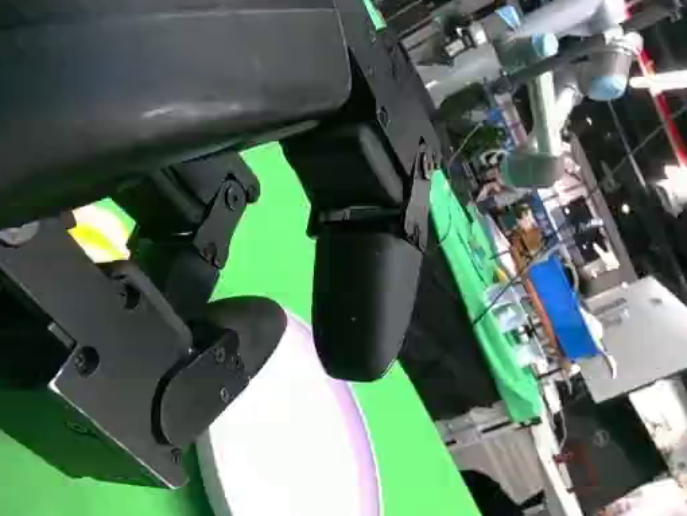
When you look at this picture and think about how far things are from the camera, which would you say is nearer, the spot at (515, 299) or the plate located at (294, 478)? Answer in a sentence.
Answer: In the depth comparison of the spot at (515, 299) and the plate located at (294, 478), the closer one is the plate located at (294, 478).
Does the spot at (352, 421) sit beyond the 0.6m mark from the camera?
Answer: no
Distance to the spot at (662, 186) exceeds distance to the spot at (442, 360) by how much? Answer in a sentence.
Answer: The spot at (662, 186) is more remote from the camera than the spot at (442, 360) by 4.00m.
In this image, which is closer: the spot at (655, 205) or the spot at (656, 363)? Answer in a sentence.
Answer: Of the two, the spot at (655, 205) and the spot at (656, 363), the one nearest the camera is the spot at (656, 363).
